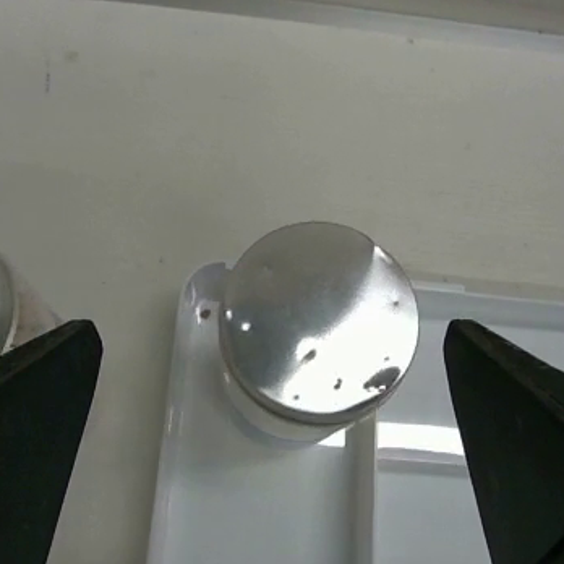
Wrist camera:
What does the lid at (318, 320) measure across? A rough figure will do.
roughly 57 mm
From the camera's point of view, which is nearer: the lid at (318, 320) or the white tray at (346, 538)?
the lid
